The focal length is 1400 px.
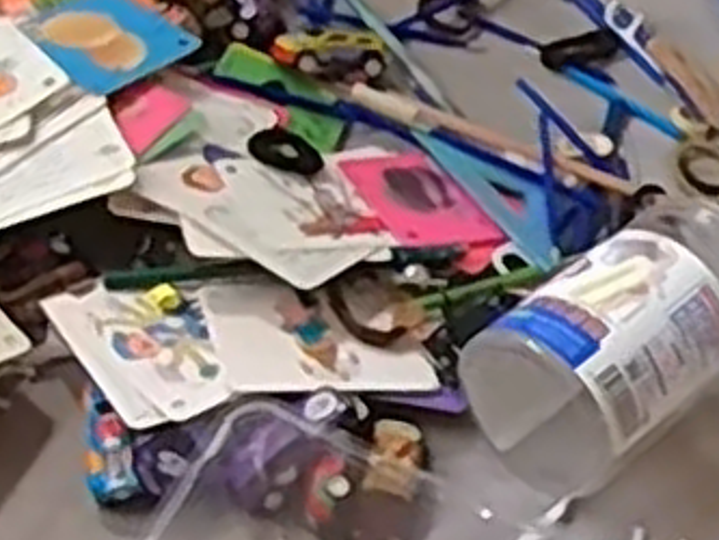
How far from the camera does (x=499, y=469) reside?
635 millimetres

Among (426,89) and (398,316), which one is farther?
(426,89)

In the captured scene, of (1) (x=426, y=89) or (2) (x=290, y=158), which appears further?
(1) (x=426, y=89)

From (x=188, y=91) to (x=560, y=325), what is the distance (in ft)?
0.83

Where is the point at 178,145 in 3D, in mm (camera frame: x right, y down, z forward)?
(-90, -62, 698)

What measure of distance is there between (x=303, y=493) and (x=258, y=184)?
0.17m

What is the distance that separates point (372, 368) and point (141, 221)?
13.0 centimetres

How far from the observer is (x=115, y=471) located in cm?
59.5

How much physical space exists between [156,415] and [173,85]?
8.35 inches

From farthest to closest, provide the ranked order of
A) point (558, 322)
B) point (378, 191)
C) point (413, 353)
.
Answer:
point (378, 191) > point (413, 353) > point (558, 322)

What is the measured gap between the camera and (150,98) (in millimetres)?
714

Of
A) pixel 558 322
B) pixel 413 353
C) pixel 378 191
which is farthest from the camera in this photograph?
pixel 378 191

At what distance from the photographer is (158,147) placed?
691 millimetres

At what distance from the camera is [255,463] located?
597 millimetres

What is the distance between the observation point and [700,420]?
659 mm

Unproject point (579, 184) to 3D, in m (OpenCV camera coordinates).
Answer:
(0.118, -0.046, 0.756)

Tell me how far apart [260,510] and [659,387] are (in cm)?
17.8

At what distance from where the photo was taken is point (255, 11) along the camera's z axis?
0.80 m

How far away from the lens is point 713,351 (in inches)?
24.22

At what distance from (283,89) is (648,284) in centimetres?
25.4

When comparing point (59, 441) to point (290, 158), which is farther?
point (290, 158)

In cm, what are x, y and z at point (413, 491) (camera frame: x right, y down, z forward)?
(2.3, 9.6, 60.2)

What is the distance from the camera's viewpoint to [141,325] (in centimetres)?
64.0
